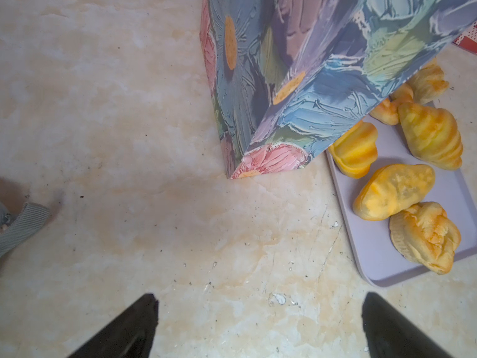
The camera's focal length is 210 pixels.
What is the lateral distance, with direction, from the gripper tips to the tray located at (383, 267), in millimetres? Leave out the unit. Use signs: + is right.
Answer:
174
How far off is the tray from whoever took this picture, in millimetres? Leave out the unit.
Answer:
291
